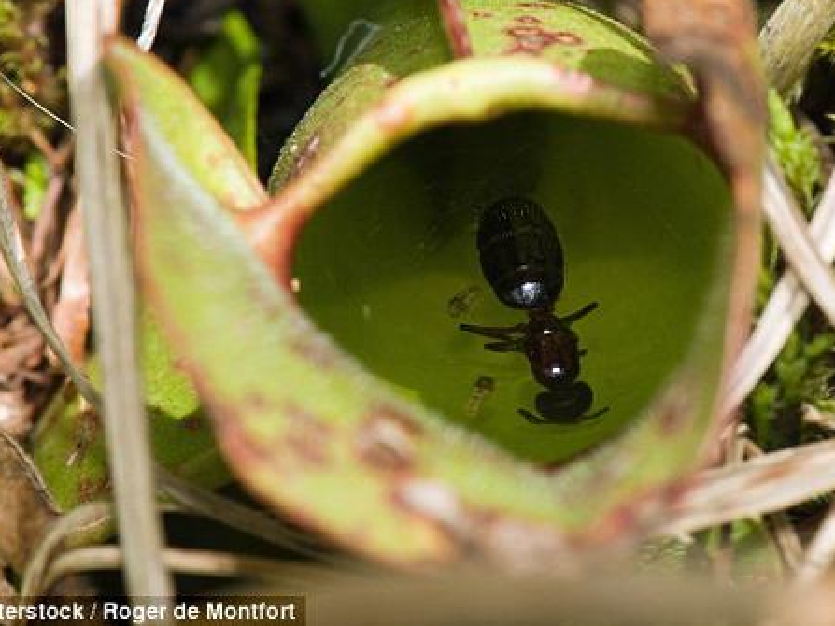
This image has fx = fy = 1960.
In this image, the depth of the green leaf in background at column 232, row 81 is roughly 125 mm.
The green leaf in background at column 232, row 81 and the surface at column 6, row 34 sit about 15 mm from each other.
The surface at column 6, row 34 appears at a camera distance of 124 mm.
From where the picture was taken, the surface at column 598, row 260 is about 103 mm away.
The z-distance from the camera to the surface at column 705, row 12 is 80 mm.
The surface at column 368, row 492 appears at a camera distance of 76 mm.
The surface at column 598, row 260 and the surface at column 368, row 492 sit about 30 mm from each other.
